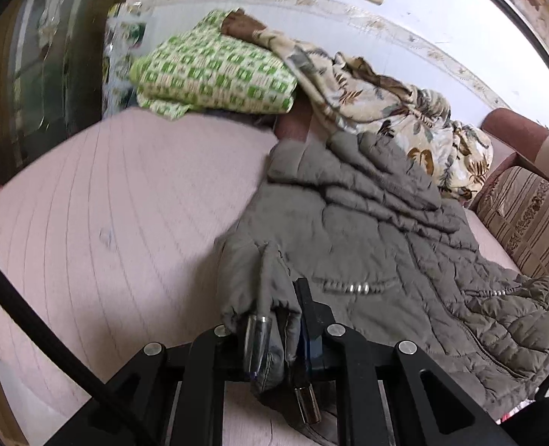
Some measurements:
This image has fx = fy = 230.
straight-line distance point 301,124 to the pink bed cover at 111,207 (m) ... 0.56
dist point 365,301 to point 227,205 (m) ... 0.23
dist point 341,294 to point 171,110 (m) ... 0.64
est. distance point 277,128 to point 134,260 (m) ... 0.61
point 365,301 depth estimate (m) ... 0.21
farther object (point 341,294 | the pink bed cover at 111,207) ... pink bed cover at 111,207
